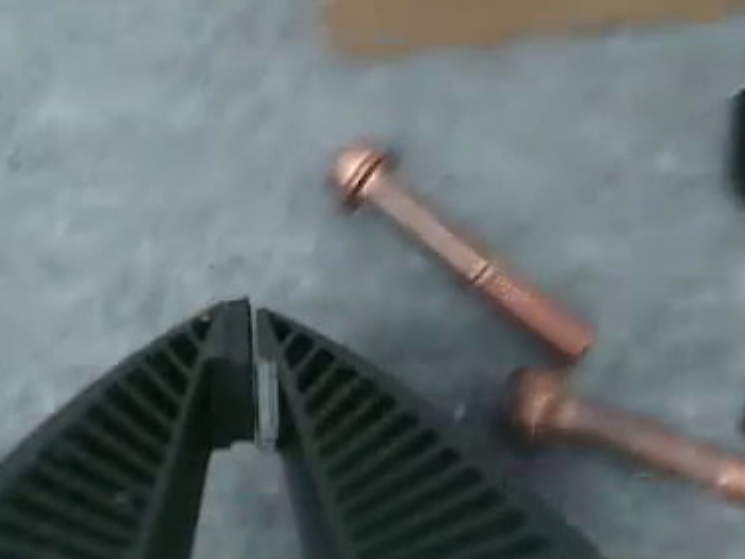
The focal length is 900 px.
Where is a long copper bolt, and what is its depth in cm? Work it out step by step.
Pixel: (361, 173)
Endpoints: (339, 158), (577, 358)
Size in the image = √((577 − 339)² + (358 − 158)²) = 311 px
Actual size ≈ 7.4 cm
Distance = focal length × actual size ÷ size in the image = 900 × 7.4 ÷ 311 = 21.4 cm
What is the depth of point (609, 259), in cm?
23.2
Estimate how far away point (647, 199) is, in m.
0.244
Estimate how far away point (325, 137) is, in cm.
25.1
